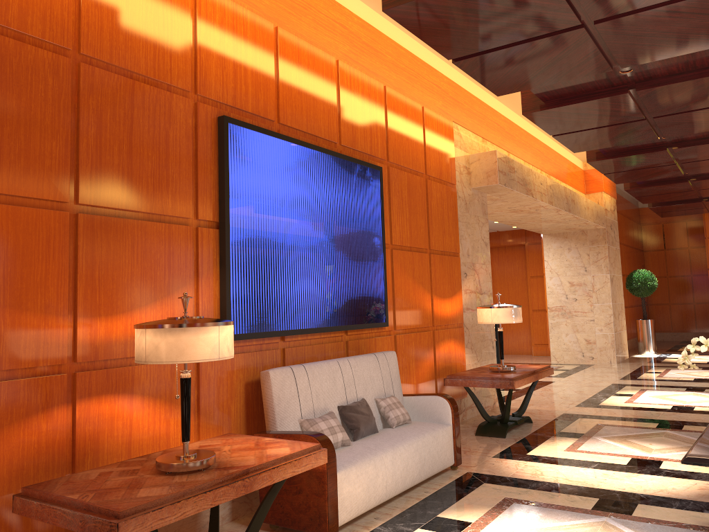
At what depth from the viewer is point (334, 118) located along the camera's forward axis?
5149mm

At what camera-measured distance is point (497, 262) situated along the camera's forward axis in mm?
15535

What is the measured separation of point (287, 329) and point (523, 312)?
1175 centimetres

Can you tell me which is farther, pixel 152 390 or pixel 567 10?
pixel 567 10

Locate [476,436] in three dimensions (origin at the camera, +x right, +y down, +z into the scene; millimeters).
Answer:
(1213, 1930, 6087)

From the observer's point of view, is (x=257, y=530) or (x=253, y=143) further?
(x=253, y=143)

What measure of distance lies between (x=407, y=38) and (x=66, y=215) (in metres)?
4.49

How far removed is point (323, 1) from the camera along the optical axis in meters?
5.22

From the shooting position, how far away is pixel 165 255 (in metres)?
3.56

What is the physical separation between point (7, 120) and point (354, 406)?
2.81 metres

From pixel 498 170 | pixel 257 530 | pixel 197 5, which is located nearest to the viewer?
pixel 257 530

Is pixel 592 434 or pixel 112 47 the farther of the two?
pixel 592 434

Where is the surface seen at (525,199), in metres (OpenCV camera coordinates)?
(2.41, -0.59, 8.63)

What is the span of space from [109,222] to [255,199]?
1.11m

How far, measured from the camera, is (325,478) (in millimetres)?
3453

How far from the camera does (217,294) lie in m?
3.87

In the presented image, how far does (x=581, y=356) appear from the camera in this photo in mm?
12652

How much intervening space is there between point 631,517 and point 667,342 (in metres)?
15.5

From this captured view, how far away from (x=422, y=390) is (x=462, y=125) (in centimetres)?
333

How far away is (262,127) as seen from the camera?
429 centimetres

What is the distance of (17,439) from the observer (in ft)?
9.11

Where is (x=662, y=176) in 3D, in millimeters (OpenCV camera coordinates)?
(5097, -1076, 10138)

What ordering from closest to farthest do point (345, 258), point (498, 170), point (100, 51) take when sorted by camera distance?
point (100, 51) < point (345, 258) < point (498, 170)
